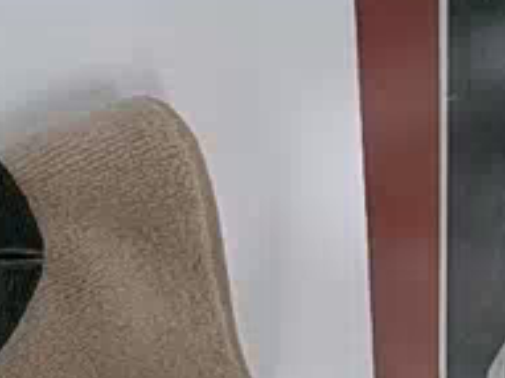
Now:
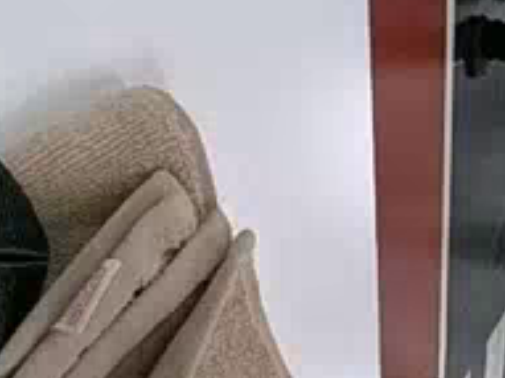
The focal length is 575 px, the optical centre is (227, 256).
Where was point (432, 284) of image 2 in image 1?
[430, 315]
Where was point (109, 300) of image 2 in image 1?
moved
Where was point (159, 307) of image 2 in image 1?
moved
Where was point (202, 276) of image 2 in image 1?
moved
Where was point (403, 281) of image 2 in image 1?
[401, 312]
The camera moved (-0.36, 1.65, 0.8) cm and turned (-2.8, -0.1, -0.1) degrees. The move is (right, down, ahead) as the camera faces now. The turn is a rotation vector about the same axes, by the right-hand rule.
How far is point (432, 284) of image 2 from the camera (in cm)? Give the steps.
Match in image 1: (430, 315)
Lens distortion: small
With the camera's turn undone = (430, 315) rotated by (2.8, 0.1, 0.1) degrees = (430, 287)
Parallax in y = 287 - 284 = 3 px, too small to triangulate
Depth by eye ≈ 297.9 cm
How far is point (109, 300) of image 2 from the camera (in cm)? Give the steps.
Match in image 1: it moved, so can't triangulate
Depth by eye ≈ 21.6 cm
